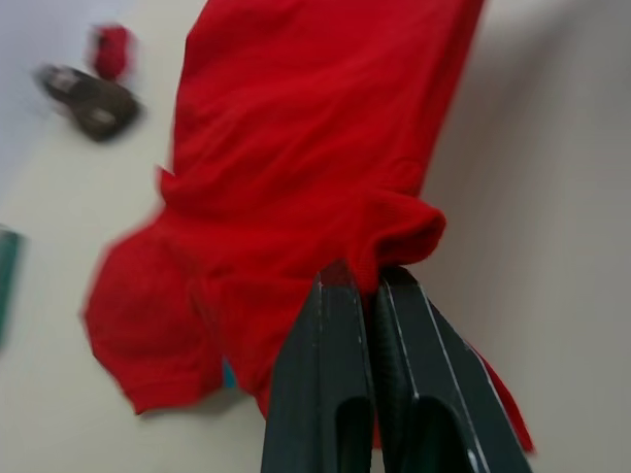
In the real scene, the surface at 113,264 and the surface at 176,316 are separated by 9 cm, point to point.
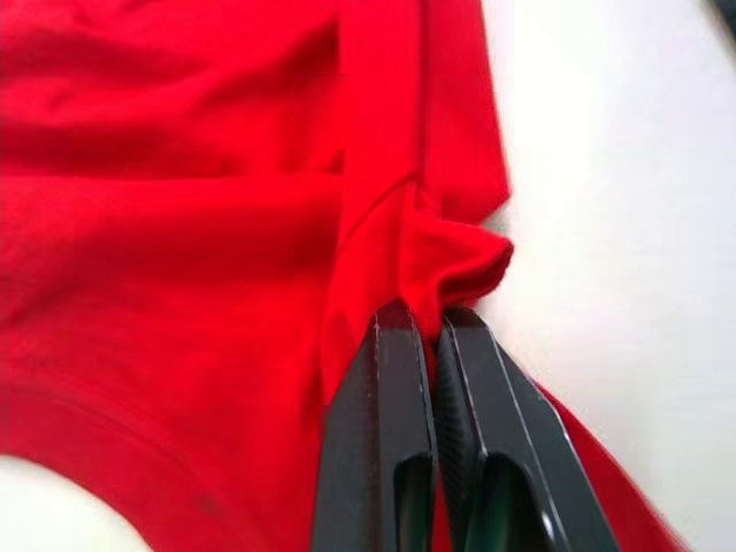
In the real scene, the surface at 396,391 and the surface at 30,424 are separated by 12 cm, point to point.
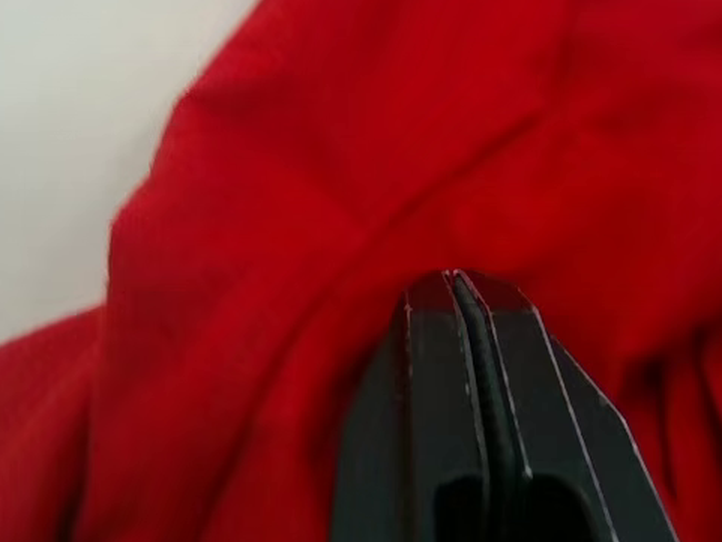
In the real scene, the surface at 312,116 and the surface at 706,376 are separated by 7 cm, point to point.
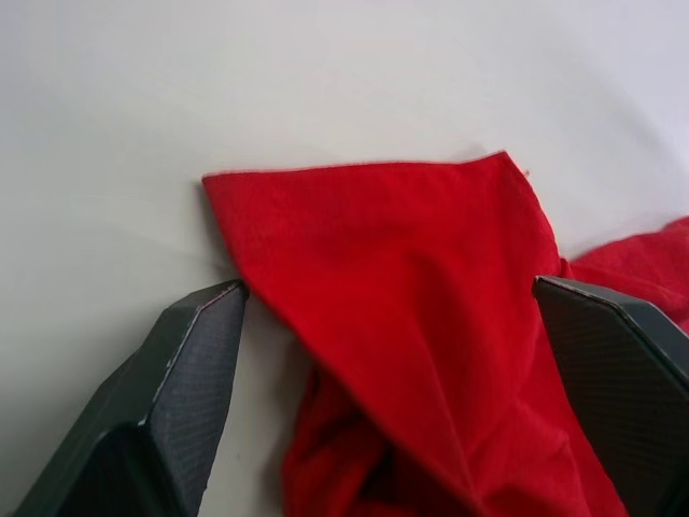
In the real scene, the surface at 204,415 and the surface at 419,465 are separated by 5 cm, point to point.
